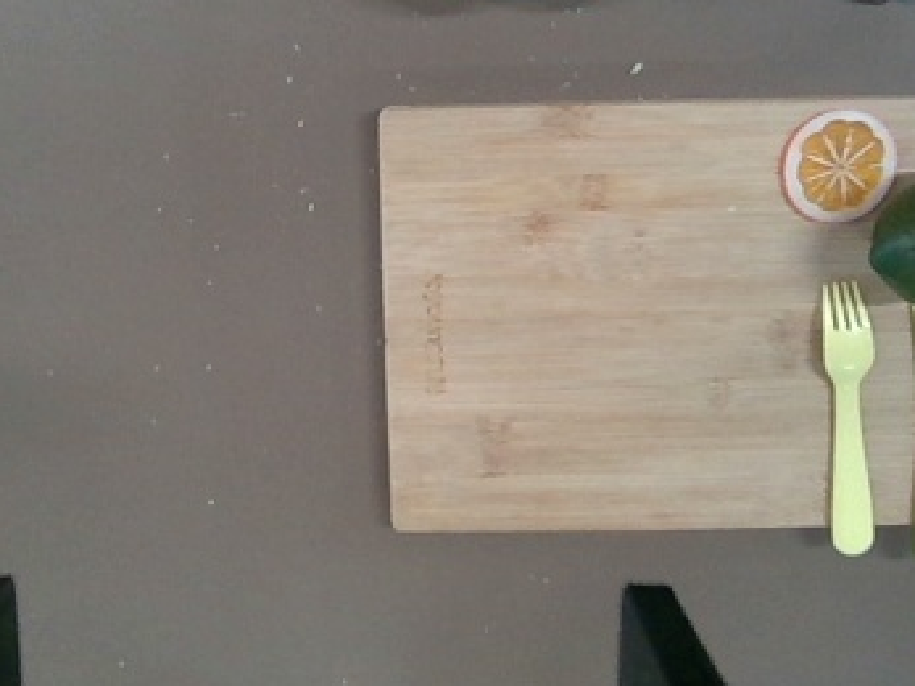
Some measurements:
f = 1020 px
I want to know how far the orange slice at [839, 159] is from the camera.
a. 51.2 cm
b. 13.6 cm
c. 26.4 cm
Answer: a. 51.2 cm
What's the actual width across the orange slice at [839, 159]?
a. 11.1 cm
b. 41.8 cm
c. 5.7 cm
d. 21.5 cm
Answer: c. 5.7 cm
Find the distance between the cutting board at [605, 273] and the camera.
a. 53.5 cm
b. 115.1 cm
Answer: a. 53.5 cm
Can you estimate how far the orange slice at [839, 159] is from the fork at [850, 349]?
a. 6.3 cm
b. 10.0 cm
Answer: b. 10.0 cm
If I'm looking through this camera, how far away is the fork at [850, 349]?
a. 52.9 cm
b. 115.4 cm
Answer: a. 52.9 cm
